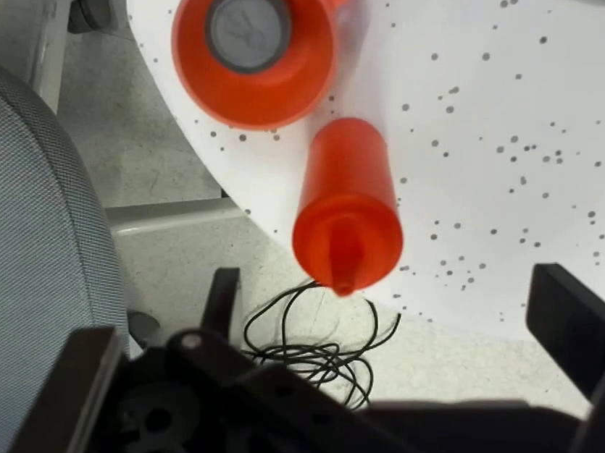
<question>Range to the sauce bottle at (349, 181)? [metres] Number only.</question>
<answer>0.175</answer>
<question>What's the range from the camera to pixel (345, 129)? [metres] Number only.</question>
<answer>0.223</answer>
<question>Find the distance between the speckled white desk at (485, 189) and the camera. [metres] Number only.</question>
<answer>0.250</answer>
<question>Depth-wise, which is further back, pixel (428, 121) or pixel (46, 6)?</question>
<answer>pixel (46, 6)</answer>
<question>Along the viewing direction, how far away is pixel (215, 326)? [metres] Number only.</question>
<answer>0.122</answer>
<question>is pixel (41, 446) behind pixel (385, 349) depth-wise</question>
<answer>No.</answer>
